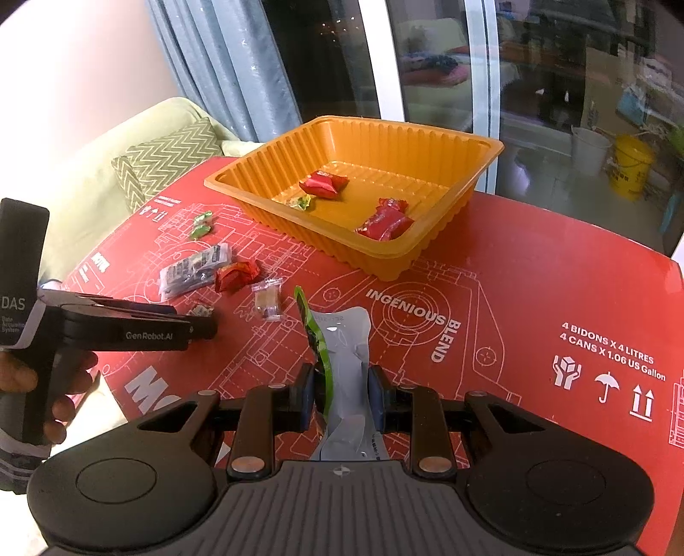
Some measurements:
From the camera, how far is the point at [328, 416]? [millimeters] It's 115 mm away.
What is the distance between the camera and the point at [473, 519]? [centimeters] Somewhere near 4.0 cm.
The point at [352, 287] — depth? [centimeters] It's 26.9 cm away.
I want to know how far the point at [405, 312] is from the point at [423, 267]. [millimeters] roughly 51 mm
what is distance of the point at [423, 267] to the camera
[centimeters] 26.8 cm, roughly.
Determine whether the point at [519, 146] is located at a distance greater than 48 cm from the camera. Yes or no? yes
